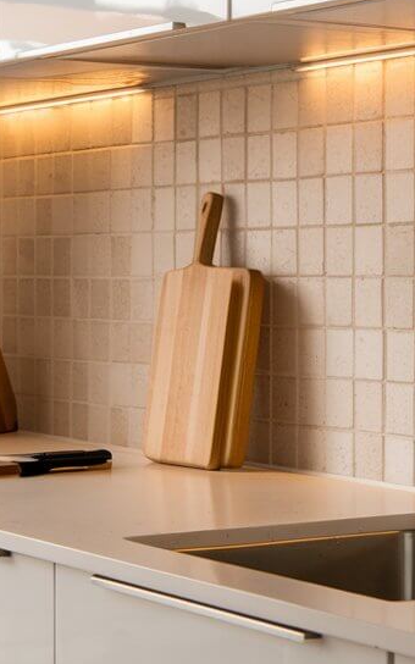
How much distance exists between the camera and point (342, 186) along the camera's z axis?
2.68 metres

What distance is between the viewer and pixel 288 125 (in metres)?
2.80

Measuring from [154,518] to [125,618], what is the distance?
330 mm

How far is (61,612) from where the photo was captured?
2107 mm

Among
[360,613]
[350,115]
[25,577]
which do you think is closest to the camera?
[360,613]

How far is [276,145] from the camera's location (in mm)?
2826

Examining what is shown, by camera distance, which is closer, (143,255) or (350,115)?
(350,115)

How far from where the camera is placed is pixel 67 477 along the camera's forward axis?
277 centimetres

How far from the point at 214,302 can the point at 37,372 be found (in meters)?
0.76

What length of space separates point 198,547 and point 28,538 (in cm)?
22

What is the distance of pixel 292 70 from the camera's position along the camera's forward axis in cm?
278

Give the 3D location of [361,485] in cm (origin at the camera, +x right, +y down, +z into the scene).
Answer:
(24, 24, 261)

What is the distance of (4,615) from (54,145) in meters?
1.44

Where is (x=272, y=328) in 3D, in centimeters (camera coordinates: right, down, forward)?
(11, -1, 284)

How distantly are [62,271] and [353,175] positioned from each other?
93 centimetres

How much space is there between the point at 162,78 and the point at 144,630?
1.38m

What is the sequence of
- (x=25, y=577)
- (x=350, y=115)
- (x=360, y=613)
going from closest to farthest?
(x=360, y=613) < (x=25, y=577) < (x=350, y=115)

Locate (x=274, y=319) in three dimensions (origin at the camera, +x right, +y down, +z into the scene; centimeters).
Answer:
(11, -2, 283)

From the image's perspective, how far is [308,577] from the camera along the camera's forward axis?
2.21 meters

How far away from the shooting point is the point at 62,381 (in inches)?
134

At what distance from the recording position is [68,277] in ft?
11.1

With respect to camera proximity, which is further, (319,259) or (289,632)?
(319,259)

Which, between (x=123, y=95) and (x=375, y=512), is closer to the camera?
(x=375, y=512)
